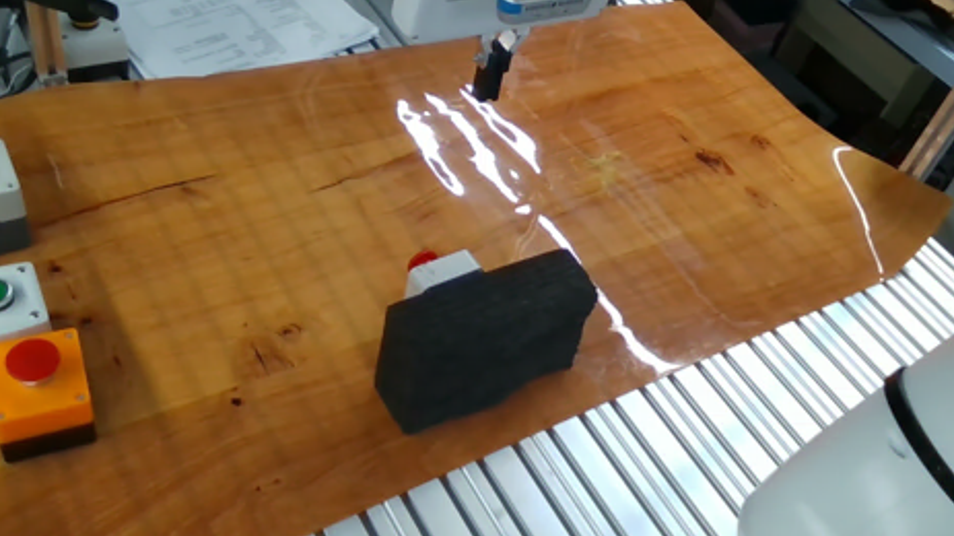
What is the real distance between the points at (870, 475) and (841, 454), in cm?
2.1
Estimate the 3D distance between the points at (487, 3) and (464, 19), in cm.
2.3
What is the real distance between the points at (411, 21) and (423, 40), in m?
0.022
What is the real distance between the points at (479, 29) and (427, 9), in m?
0.060
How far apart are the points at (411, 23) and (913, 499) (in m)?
0.500
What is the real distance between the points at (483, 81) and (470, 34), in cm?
7.5
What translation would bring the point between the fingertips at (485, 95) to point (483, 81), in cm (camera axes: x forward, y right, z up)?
-2.5, 0.0, 1.0
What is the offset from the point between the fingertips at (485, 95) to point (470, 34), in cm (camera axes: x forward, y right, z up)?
-9.3, -0.5, 4.1
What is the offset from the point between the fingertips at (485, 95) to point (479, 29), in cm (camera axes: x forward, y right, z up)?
-9.2, 0.2, 4.5
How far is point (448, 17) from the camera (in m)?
0.759
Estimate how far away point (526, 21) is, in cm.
81.2
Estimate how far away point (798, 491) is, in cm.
50.3
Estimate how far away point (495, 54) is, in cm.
83.5
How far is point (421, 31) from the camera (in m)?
0.755
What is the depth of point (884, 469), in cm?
48.4
